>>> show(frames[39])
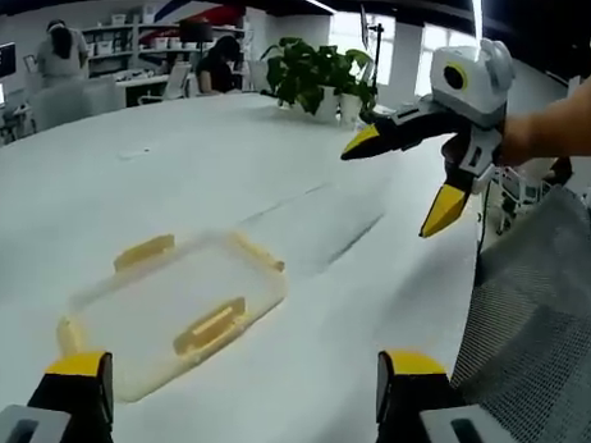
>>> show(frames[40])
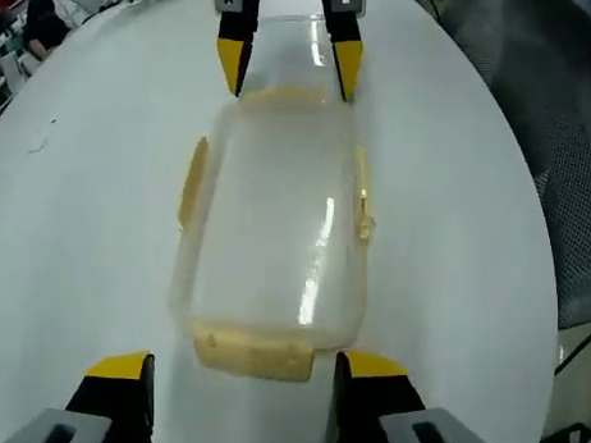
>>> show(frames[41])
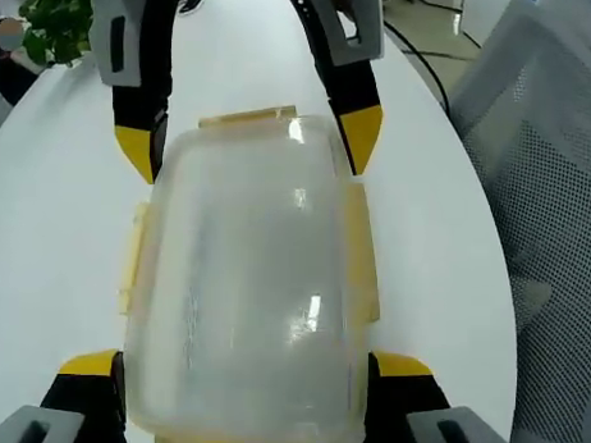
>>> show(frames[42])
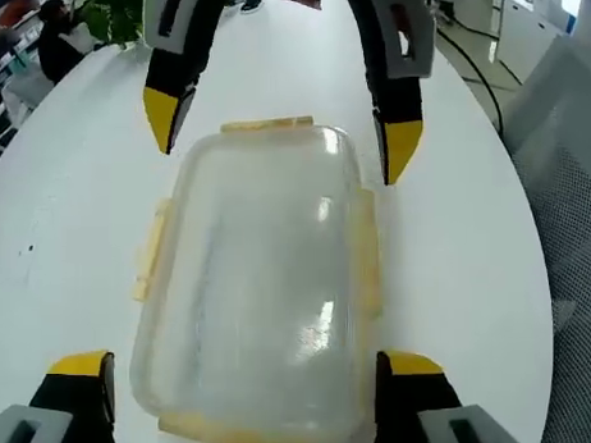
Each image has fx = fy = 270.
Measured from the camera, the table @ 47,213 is 274 millimeters away.
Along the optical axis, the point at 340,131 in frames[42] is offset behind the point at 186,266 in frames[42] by 58 millimeters.
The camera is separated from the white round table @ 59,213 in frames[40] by 200 millimeters.
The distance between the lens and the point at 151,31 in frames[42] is 89 millimeters.
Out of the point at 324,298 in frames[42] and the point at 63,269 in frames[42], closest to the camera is the point at 324,298 in frames[42].
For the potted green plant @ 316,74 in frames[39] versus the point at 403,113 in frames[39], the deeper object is the potted green plant @ 316,74 in frames[39].
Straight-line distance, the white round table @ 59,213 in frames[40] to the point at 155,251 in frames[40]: 150 millimeters.
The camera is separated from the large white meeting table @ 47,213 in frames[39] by 262 millimeters.
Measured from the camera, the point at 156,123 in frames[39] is 668 millimeters away.
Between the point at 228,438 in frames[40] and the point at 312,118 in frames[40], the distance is 228 millimeters.
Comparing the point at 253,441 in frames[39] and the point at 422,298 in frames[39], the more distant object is the point at 422,298 in frames[39].
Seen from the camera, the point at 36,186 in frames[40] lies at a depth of 230 millimeters.
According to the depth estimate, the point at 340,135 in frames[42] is 256 millimeters from the camera.
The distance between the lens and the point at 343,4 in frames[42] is 518 millimeters.
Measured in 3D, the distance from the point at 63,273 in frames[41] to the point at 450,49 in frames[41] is 2654 millimeters.
